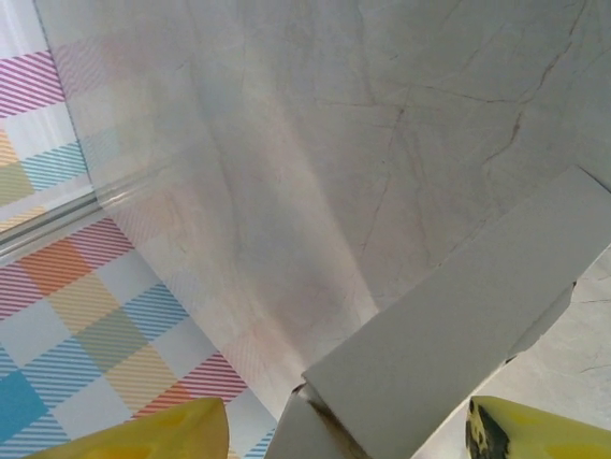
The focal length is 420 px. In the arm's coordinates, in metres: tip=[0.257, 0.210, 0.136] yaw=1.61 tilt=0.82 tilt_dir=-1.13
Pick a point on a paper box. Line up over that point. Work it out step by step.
Paper box: at (462, 332)
Going straight down, the gripper lands at: (360, 403)
Gap right in the picture ≈ 0.006 m
Gap up in the picture ≈ 0.002 m
Picture right, in the arm's axes = (cos(yaw), sin(yaw)) = (cos(1.61), sin(1.61)) = (-0.039, 0.999)
Picture up, in the arm's axes = (-sin(yaw), cos(yaw)) = (-0.999, -0.039)
Move = gap right × picture right + gap up × picture up = 0.006 × (-0.039, 0.999) + 0.002 × (-0.999, -0.039) = (-0.002, 0.006) m
Goal = tip + move = (0.257, 0.210) + (-0.002, 0.006) = (0.255, 0.216) m
Length of the move = √((-0.002)² + 0.006²) = 0.006 m
Lined up before the move (within 0.02 m)? 0.006 < 0.02, so yes
